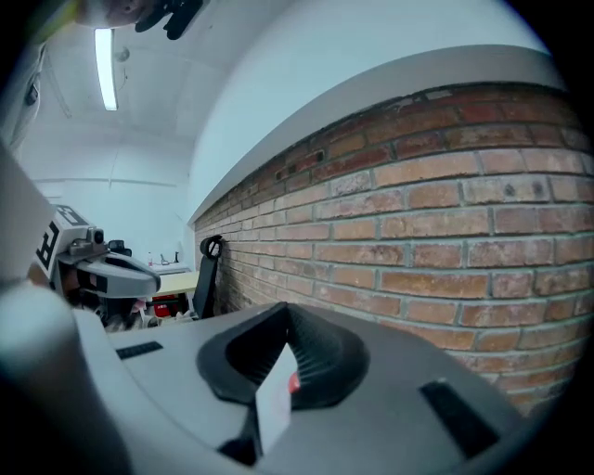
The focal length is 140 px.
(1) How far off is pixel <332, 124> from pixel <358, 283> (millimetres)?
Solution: 456 mm
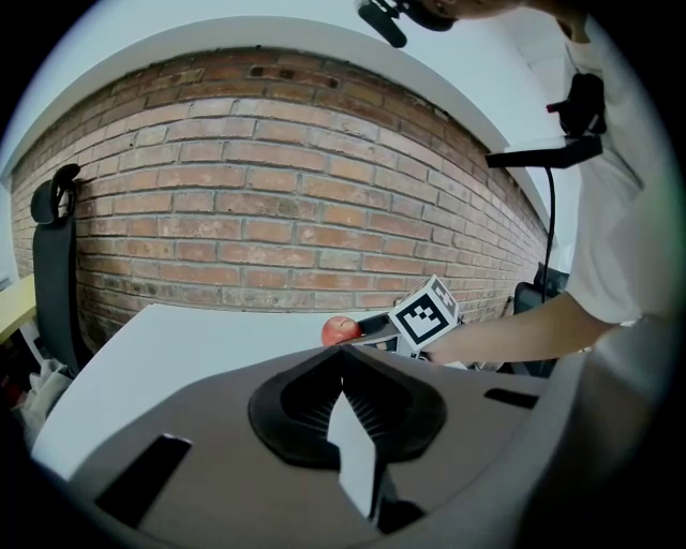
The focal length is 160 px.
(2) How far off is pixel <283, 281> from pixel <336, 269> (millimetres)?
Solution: 141 mm
